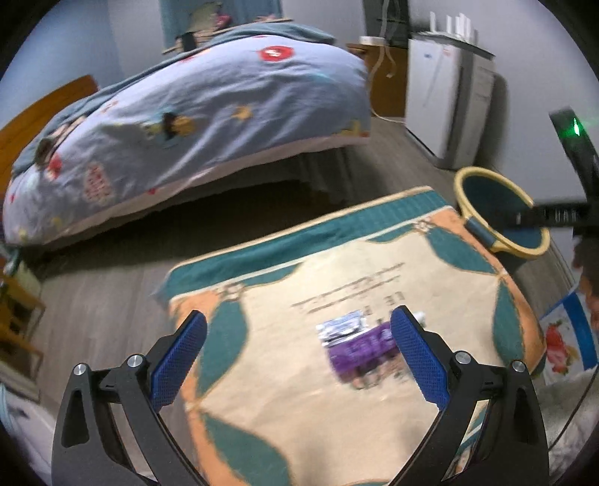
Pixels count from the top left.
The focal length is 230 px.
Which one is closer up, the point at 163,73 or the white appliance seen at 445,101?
the point at 163,73

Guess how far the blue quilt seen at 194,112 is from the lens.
about 42.9 cm

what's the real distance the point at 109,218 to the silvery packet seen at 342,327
about 83.9 cm

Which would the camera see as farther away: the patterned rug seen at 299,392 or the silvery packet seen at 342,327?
the silvery packet

